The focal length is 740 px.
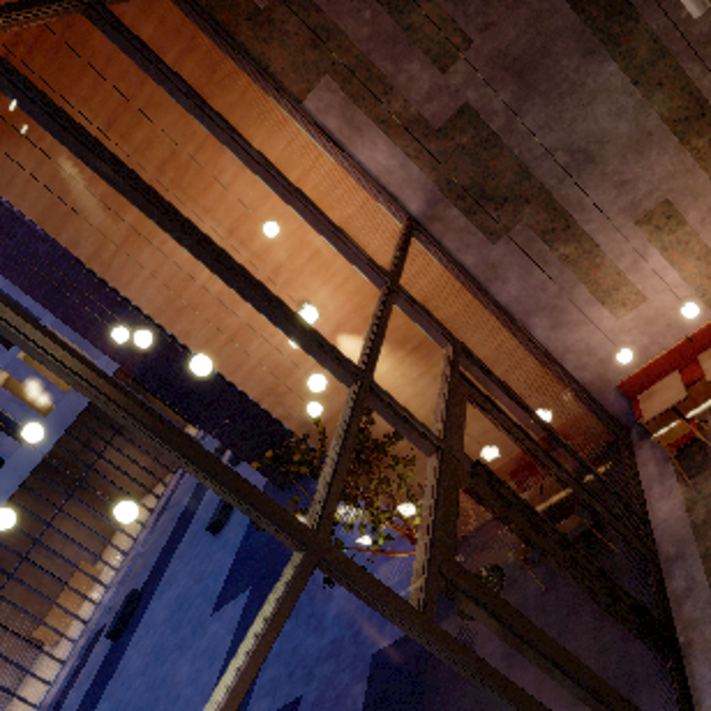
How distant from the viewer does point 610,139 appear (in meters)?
8.93

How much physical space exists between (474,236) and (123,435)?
108ft

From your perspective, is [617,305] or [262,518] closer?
[262,518]

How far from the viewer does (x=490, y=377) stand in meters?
8.50

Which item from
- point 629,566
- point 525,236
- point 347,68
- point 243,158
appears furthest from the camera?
point 525,236

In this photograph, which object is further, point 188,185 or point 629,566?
point 188,185

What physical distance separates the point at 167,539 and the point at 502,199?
26.5 metres

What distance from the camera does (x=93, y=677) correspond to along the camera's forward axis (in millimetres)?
26208

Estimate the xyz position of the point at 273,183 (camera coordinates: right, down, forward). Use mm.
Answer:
(-815, -1753, 7793)

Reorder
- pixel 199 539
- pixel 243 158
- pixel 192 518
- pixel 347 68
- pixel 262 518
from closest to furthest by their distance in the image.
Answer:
pixel 262 518 → pixel 243 158 → pixel 347 68 → pixel 199 539 → pixel 192 518

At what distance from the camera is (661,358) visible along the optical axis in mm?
10154

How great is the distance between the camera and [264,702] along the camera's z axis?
589 inches

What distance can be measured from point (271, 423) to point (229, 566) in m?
4.66

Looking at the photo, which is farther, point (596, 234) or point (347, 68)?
point (596, 234)

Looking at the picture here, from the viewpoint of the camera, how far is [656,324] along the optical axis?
10008 millimetres

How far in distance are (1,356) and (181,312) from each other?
88.5 feet

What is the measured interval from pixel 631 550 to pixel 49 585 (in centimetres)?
3569

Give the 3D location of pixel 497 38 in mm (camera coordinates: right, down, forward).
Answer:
(1665, -3631, 8610)

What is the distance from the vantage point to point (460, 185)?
8.65 metres

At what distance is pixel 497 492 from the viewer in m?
6.91

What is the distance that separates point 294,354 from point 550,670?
6.50 meters

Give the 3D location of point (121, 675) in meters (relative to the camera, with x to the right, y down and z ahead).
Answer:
(-7.48, 10.37, 23.86)

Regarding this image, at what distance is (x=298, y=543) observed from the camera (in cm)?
471
